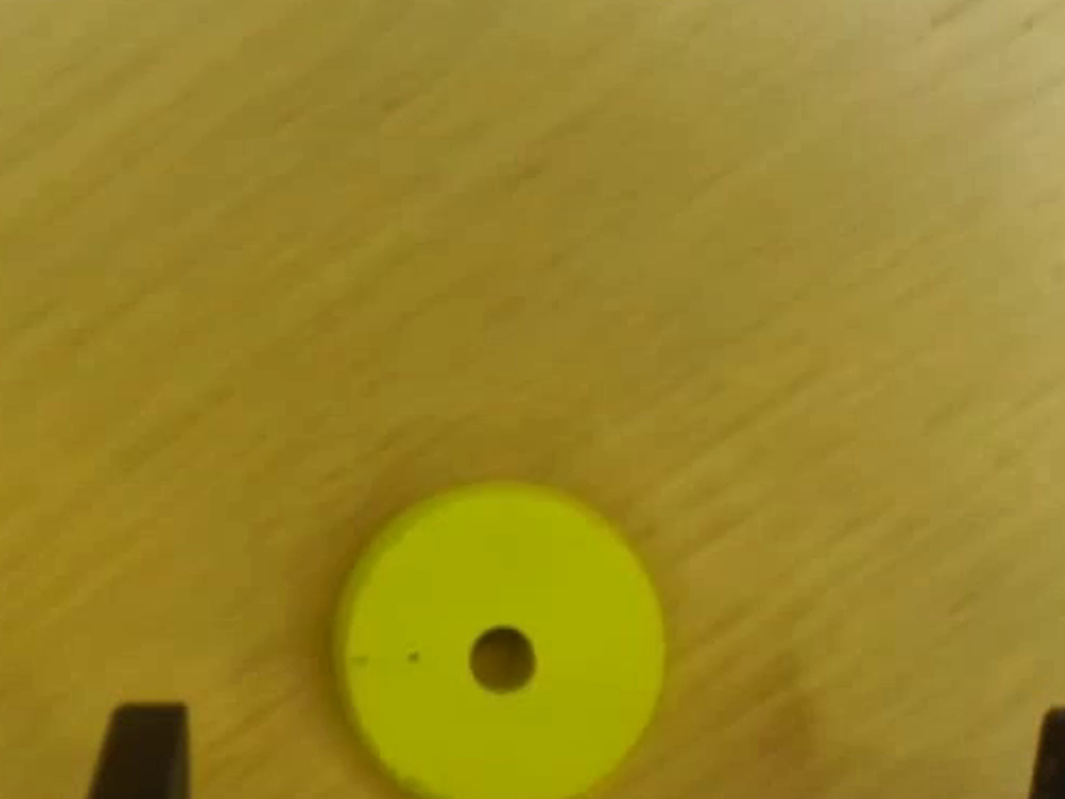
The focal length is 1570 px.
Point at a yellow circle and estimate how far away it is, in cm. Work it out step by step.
Pixel: (501, 733)
Endpoints: (338, 676), (666, 622)
Size in the image = sqrt((666 - 338)**2 + (676 - 622)**2) = 332 px
True size ~ 3.7 cm
Distance = focal length * true size / size in the image = 1570 * 3.7 / 332 = 17.5 cm
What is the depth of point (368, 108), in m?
0.17
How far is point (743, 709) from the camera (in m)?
0.19
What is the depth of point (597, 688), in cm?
17.5
